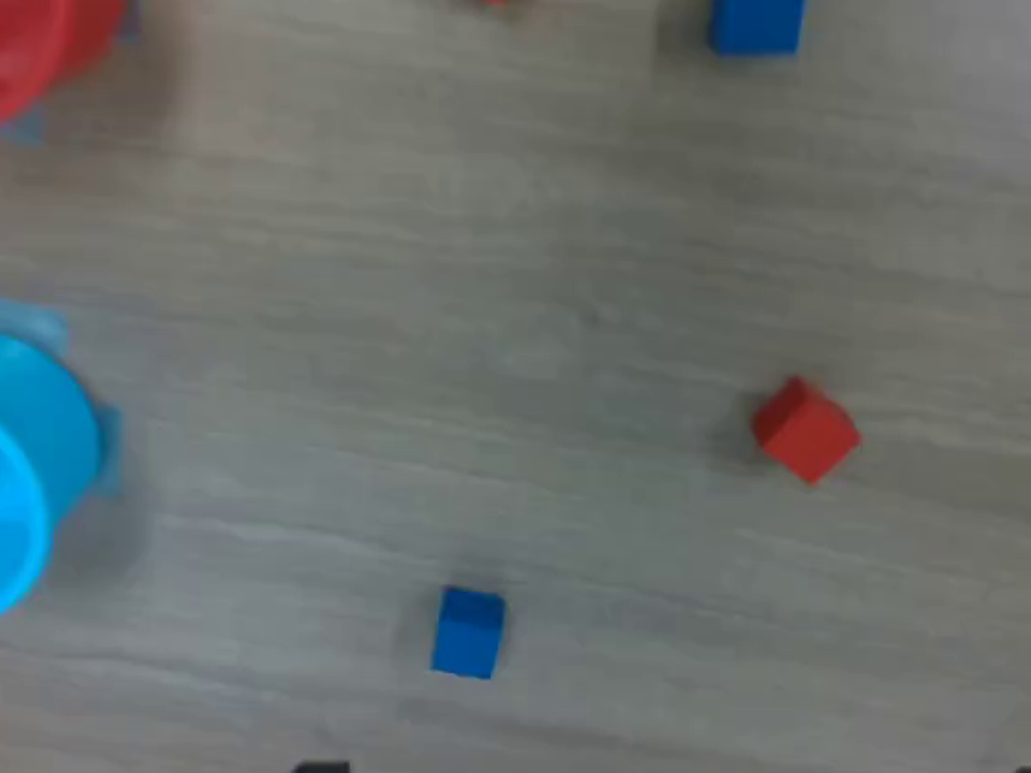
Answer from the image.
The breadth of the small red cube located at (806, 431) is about 3.4 centimetres.
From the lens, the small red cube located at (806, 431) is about 41.3 centimetres away.
